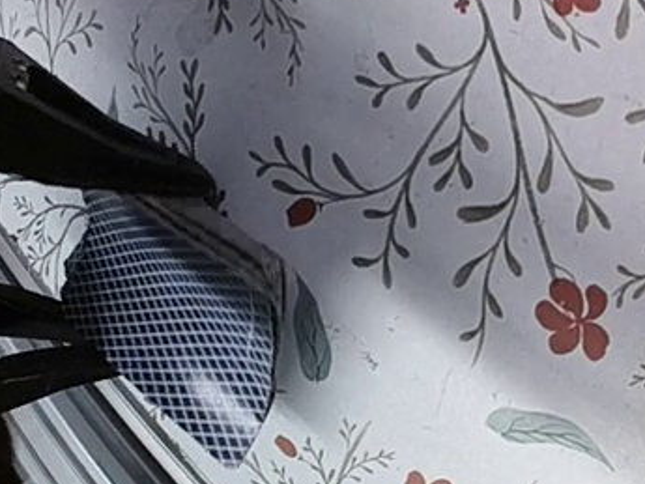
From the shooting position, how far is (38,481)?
0.937 feet

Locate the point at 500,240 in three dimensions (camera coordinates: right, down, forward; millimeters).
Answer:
(40, 0, 141)

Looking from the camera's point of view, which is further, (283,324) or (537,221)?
(283,324)

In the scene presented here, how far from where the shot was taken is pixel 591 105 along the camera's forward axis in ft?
0.412

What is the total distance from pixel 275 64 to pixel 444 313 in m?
0.083

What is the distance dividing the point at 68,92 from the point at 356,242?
95 mm

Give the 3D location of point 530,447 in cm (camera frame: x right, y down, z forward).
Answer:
(4.9, 4.8, 13.9)

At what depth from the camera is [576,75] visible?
0.416 ft

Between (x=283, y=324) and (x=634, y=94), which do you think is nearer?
(x=634, y=94)

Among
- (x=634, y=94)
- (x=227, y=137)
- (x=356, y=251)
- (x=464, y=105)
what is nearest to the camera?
(x=634, y=94)

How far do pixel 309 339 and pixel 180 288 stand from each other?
0.039 m

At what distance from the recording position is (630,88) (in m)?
0.120

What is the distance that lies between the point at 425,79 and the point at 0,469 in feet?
0.400

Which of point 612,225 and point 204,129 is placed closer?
point 612,225

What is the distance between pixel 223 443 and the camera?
0.160 metres

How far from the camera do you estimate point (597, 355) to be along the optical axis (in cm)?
12.9

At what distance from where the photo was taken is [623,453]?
0.126 meters

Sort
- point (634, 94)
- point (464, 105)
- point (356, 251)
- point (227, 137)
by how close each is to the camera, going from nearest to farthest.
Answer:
1. point (634, 94)
2. point (464, 105)
3. point (356, 251)
4. point (227, 137)

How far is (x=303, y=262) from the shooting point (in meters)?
0.175

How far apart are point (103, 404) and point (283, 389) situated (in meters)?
0.101

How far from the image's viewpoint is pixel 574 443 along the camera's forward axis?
0.435 ft

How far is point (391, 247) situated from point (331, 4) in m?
0.066

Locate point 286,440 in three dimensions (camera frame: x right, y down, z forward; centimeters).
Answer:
(-1.1, 5.9, 18.3)
